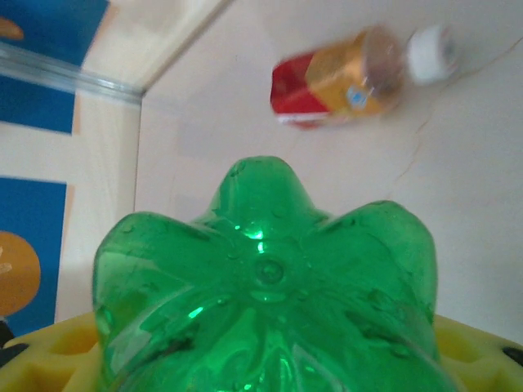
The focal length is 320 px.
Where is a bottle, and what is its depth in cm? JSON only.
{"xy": [338, 83], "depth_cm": 21.8}
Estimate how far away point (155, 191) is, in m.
0.62
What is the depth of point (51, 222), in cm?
65.4
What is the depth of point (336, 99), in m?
0.23
